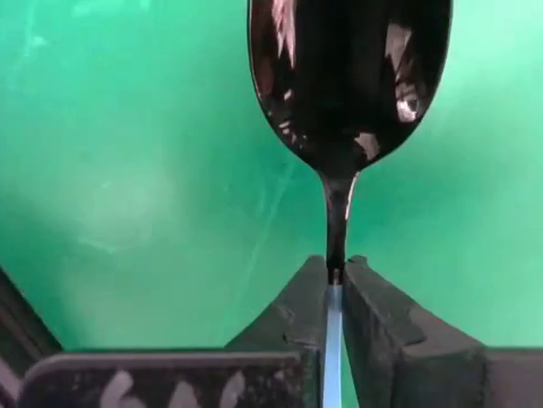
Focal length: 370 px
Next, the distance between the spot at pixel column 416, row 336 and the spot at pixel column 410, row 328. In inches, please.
Just about 0.1 inches.

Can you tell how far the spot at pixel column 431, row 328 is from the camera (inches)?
About 2.4 inches from the camera.

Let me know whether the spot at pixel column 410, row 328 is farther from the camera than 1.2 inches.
Yes.

